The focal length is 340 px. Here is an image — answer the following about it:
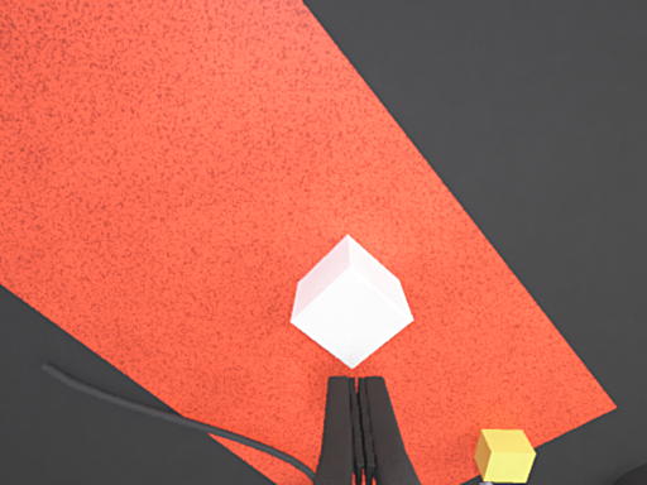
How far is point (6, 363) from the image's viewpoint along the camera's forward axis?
22.8 centimetres

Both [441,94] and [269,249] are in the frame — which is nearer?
[441,94]

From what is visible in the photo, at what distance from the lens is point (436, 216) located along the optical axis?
0.180m

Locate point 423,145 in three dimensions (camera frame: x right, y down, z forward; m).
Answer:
(0.049, -0.047, 0.168)

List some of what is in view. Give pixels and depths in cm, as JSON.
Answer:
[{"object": "block", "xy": [350, 303], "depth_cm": 15.5}]

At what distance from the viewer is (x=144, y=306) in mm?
207

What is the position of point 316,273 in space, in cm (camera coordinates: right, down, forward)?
(-0.4, 1.6, 18.1)

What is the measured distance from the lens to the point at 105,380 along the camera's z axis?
9.11 inches

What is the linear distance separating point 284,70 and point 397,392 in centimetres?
20.3

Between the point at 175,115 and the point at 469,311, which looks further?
the point at 469,311

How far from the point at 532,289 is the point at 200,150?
0.647 ft

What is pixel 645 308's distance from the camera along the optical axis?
19.8 centimetres

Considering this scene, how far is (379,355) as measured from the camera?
0.216 metres

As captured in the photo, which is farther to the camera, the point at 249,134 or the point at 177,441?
the point at 177,441

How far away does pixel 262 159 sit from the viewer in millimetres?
172

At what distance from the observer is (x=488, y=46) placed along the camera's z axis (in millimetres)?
151

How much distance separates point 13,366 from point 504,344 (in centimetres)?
32.1

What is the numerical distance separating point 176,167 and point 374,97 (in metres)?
0.104
